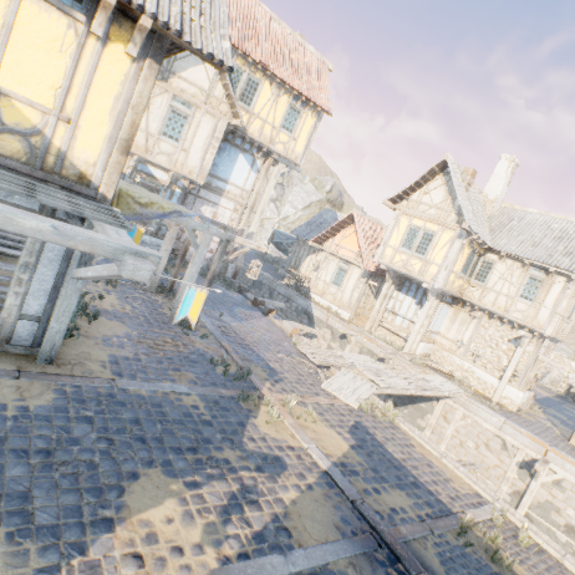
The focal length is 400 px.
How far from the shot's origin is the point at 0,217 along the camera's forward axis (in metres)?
3.94

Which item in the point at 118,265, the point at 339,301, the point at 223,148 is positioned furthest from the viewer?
the point at 339,301

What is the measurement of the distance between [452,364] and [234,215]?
14.0m

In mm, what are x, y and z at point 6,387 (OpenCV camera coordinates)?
(-4122, 1484, 6299)

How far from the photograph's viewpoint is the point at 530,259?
60.4 ft

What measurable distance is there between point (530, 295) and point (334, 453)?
15404 mm

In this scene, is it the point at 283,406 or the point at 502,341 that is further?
the point at 502,341

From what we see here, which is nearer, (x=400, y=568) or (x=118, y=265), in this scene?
(x=118, y=265)

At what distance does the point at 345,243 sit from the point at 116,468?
69.9 feet

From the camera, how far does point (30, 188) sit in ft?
18.7

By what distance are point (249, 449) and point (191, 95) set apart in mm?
15235

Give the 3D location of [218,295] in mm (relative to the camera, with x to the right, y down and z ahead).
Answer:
(-2826, 335, 17067)

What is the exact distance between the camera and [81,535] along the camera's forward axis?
174 inches

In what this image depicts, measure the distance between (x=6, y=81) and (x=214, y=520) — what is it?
670 centimetres

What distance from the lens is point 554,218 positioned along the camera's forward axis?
20.0 m

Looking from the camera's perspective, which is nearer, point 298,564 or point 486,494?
point 298,564

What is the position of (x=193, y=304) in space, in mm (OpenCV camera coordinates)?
(-1118, 203, 4958)

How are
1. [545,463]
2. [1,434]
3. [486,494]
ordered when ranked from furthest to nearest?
[545,463] > [486,494] > [1,434]

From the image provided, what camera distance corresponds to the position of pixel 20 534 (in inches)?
166

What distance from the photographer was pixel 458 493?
8.43m

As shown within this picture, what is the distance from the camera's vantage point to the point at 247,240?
11813 millimetres

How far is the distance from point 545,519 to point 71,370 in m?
16.7

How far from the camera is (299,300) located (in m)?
24.6
